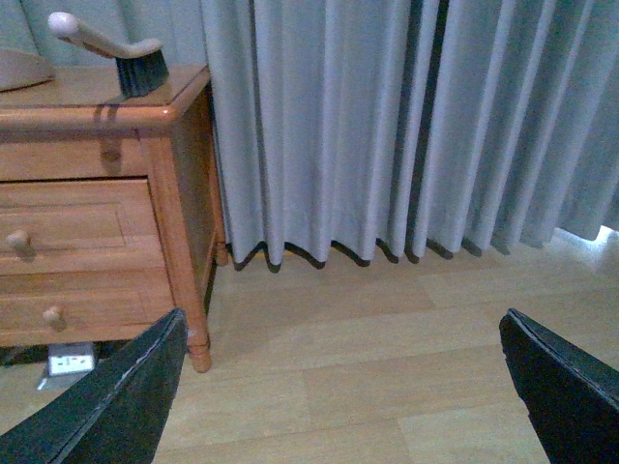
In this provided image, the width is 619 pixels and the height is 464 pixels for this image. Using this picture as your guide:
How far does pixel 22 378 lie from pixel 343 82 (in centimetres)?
82.5

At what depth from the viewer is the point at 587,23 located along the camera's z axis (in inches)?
31.45

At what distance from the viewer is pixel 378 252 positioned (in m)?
1.15

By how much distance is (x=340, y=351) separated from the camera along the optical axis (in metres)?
0.82

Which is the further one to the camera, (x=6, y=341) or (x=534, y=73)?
(x=534, y=73)

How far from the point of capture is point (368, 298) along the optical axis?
97.0 cm

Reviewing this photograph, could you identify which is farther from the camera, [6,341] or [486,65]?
[486,65]

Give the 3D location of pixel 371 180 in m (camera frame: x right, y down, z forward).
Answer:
(0.144, -0.130, 0.895)

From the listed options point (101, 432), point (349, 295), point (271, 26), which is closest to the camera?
point (101, 432)

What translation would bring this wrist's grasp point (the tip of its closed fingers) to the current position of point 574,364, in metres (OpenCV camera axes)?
(0.045, 0.003, -0.024)

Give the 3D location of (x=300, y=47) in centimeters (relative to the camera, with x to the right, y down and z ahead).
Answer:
(-1.9, -38.1, 77.5)

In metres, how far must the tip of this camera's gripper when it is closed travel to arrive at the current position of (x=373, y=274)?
0.97

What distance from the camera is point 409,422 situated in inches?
26.63

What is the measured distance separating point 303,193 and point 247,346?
36.9 cm

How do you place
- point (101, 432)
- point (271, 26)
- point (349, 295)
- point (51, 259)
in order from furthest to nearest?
point (349, 295), point (271, 26), point (51, 259), point (101, 432)

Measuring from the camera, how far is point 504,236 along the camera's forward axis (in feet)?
3.49

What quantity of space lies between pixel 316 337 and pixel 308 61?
1.939 feet

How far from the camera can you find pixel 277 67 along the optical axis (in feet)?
2.43

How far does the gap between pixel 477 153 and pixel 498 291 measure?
1.216 ft

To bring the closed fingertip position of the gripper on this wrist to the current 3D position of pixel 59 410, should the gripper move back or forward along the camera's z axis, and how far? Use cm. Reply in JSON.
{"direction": "back", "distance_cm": 3.4}

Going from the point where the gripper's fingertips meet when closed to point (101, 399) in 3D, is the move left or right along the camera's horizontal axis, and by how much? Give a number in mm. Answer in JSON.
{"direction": "left", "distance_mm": 45}

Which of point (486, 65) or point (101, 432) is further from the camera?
point (486, 65)

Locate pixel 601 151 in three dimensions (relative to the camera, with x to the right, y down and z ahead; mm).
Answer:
(722, -211, 945)

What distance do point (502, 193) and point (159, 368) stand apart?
1027 mm

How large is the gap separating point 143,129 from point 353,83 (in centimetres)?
47.5

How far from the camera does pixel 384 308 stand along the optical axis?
3.070 feet

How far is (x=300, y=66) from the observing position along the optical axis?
79.1cm
